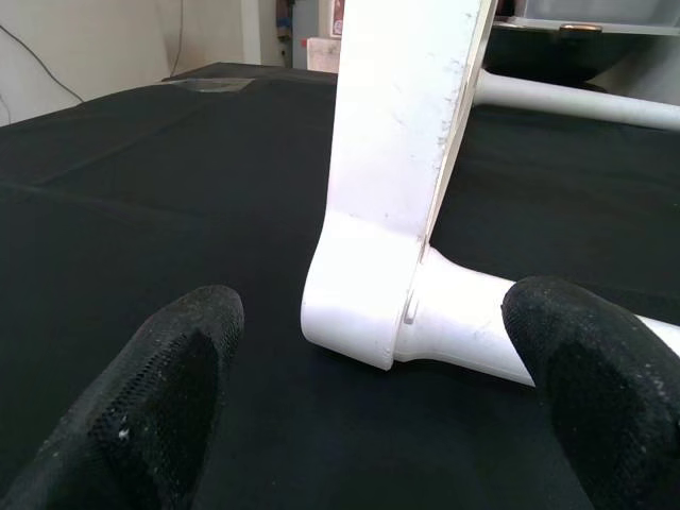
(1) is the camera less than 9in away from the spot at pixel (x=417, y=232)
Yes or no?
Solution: yes
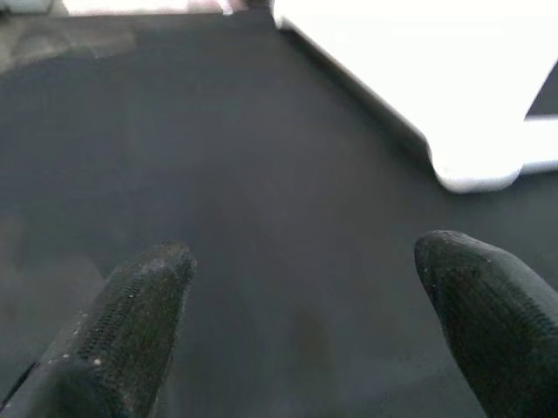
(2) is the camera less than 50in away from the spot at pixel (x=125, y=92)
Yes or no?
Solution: yes
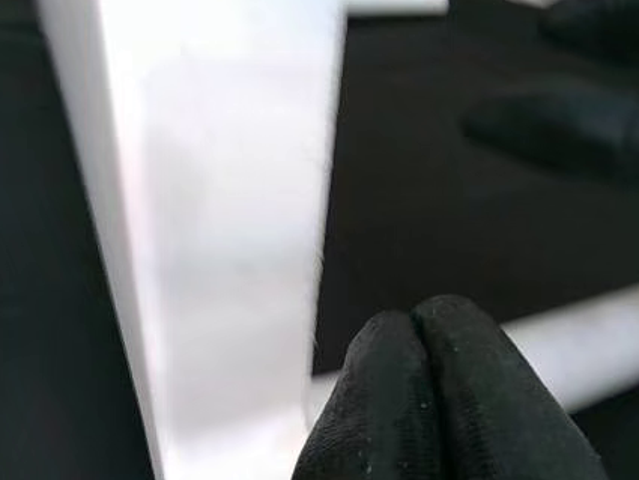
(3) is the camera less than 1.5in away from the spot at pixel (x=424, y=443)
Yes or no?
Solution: no
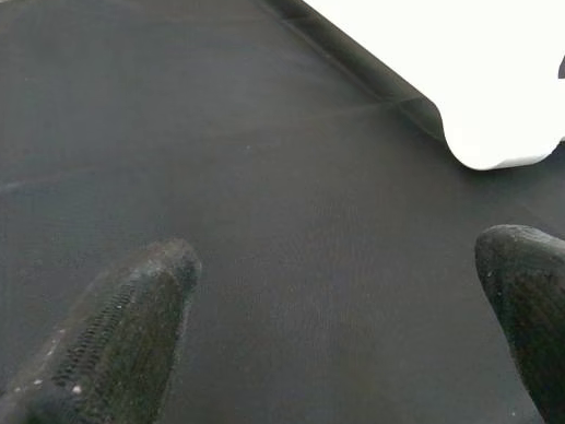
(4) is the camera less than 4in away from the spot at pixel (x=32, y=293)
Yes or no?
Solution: no
